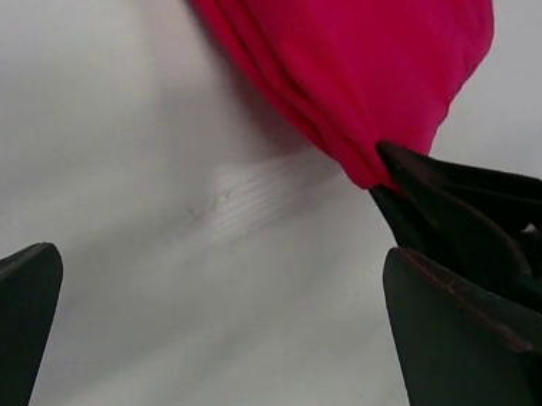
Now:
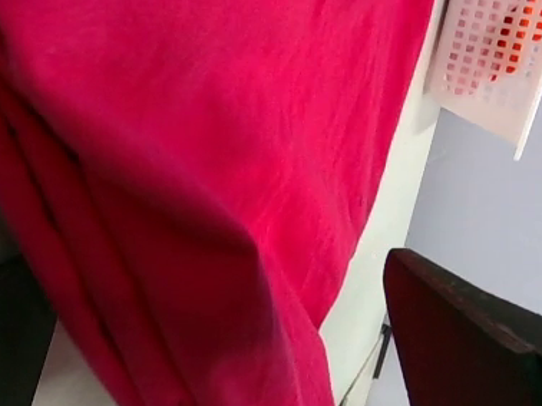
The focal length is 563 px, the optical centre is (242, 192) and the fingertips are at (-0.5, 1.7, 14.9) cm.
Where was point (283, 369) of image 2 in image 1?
[328, 47]
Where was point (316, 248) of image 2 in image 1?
[415, 30]
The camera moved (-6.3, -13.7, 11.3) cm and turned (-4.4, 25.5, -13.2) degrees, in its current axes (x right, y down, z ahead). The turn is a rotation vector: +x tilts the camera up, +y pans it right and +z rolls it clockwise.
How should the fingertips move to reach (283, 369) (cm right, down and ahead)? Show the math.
Same point in image 1: (328, 47)
Lens distortion: small
Corrected for the turn = (328, 47) rotated by (4.4, -25.5, 13.2) degrees = (112, -9)
Shift in y = -9 - 369 = -378 px
Pixels from centre = -9 - 192 = -201 px
Depth = (focal length * move down - pixels from centre * move ahead) / shift = (563 * (-13.7) - (-201) * 11.3) / (-378) = (-7713.1 - (-2271.3)) / (-378) = -5441.8 / (-378) = 14.4 cm
Right of the camera = (x - centre x) * depth / focal length = (283 - 242) * 14.4 / 563 = 1.0 cm
Down from the camera = (y - centre y) * depth / focal length = (369 - 192) * 14.4 / 563 = 4.5 cm
Offset = (right, down, depth) - fingertips = (1.0, 4.5, 14.4) - (-0.5, 1.7, 14.9) = (1.5, 2.8, -0.5) cm
Would the fingertips close on that exact spot? maybe
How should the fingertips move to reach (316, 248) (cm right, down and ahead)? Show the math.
Same point in image 1: (415, 30)
Lens distortion: small
Corrected for the turn = (415, 30) rotated by (4.4, -25.5, 13.2) degrees = (198, 5)
Shift in y = 5 - 248 = -243 px
Pixels from centre = 5 - 192 = -187 px
Depth = (focal length * move down - pixels from centre * move ahead) / shift = (563 * (-13.7) - (-187) * 11.3) / (-243) = (-7713.1 - (-2113.1)) / (-243) = -5600 / (-243) = 23.0 cm
Right of the camera = (x - centre x) * depth / focal length = (316 - 242) * 23.0 / 563 = 3.0 cm
Down from the camera = (y - centre y) * depth / focal length = (248 - 192) * 23.0 / 563 = 2.3 cm
Offset = (right, down, depth) - fingertips = (3.0, 2.3, 23.0) - (-0.5, 1.7, 14.9) = (3.5, 0.6, 8.1) cm
Would the fingertips close on that exact spot? no
